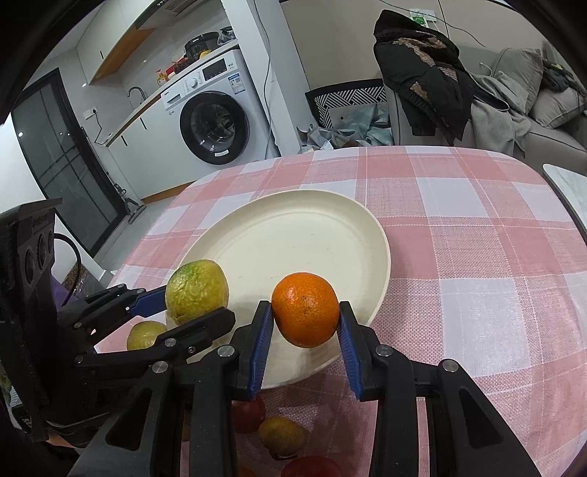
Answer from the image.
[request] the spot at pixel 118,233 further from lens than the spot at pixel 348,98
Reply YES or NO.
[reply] YES
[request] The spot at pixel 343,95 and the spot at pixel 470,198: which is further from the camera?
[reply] The spot at pixel 343,95
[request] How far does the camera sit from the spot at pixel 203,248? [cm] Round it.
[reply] 23 centimeters
